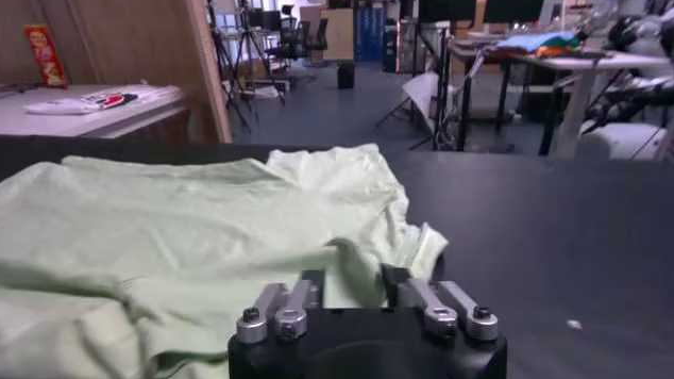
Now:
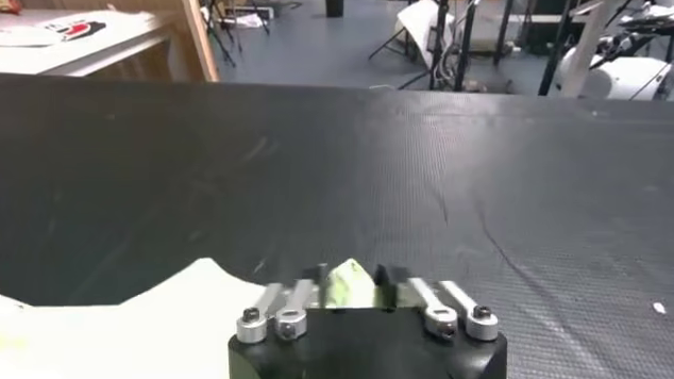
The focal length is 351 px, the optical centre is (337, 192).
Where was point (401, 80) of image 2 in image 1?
[406, 144]
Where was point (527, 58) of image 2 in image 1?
[529, 124]
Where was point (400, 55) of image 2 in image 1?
[406, 122]
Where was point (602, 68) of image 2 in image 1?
[596, 133]
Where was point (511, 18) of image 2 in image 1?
[510, 89]
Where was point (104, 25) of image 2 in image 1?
[136, 96]
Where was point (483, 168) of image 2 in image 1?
[446, 213]
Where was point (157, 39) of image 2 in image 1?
[180, 108]
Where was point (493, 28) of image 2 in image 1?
[494, 97]
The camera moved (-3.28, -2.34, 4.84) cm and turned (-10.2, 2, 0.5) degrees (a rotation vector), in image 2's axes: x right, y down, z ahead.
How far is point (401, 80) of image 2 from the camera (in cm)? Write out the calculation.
In image 1: (406, 144)
Lens distortion: small
Corrected for the turn = (406, 144) rotated by (10.2, -2, -0.5) degrees = (395, 78)
Parallax in x = 395 - 401 = -6 px, too small to triangulate
Depth ≈ 274.2 cm
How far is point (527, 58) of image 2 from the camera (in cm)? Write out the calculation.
In image 1: (529, 124)
Lens distortion: small
Corrected for the turn = (529, 124) rotated by (10.2, -2, -0.5) degrees = (522, 56)
Parallax in x = 522 - 527 = -5 px, too small to triangulate
Depth ≈ 304.3 cm
